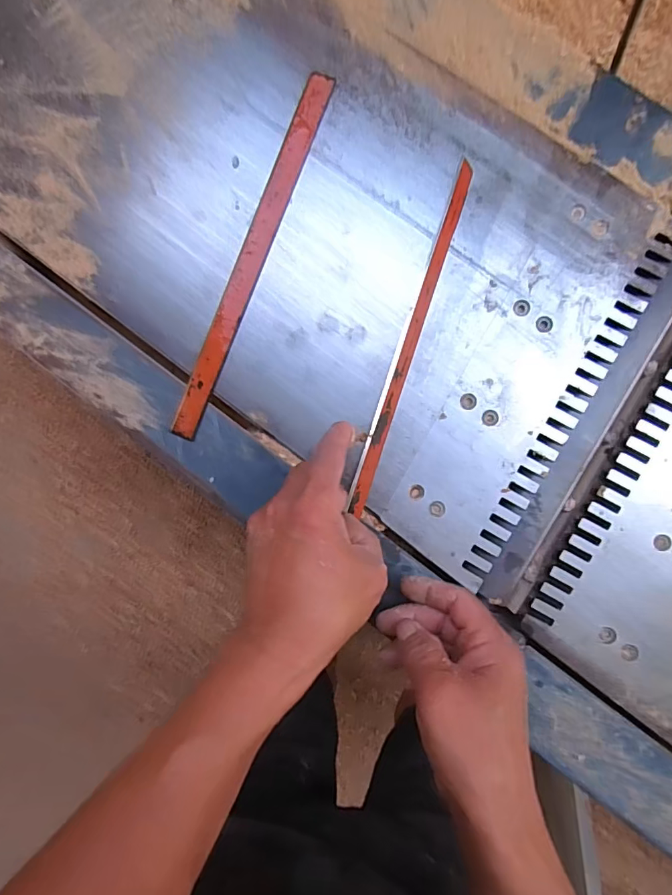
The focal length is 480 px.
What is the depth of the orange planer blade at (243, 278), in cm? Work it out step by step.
Opposite edges: (324, 74), (181, 439)
Actual size ≈ 31.5 cm
Size in the image = √((324 - 181)² + (439 - 74)²) = 392 px
Depth = focal length · actual size / size in the image = 480 · 31.5 / 392 = 38.6 cm
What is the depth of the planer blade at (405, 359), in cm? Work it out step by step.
Opposite edges: (467, 162), (351, 514)
Actual size ≈ 27.9 cm
Size in the image = √((467 - 351)² + (514 - 162)²) = 371 px
Depth = focal length · actual size / size in the image = 480 · 27.9 / 371 = 36.1 cm
